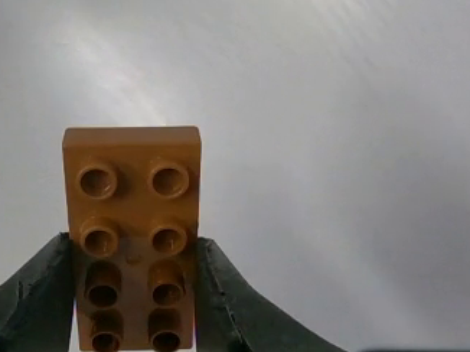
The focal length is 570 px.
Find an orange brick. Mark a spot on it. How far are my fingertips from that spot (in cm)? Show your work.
Where the fingertips would meet: pixel (133, 249), depth: about 14.9 cm
Orange brick: pixel (131, 214), depth: about 13.5 cm
Ahead = object depth - fingertip depth = 13.5 - 14.9 = -1.4 cm
Right of the fingertips: about 0.0 cm
Down from the fingertips: about -1.0 cm
Distance = sqrt(ahead^2 + right^2 + down^2) = sqrt((-1.4)^2 + 0.0^2 + (-1.0)^2) = 1.7 cm
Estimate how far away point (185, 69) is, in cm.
26.8
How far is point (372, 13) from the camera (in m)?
0.236
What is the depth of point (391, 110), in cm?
24.0
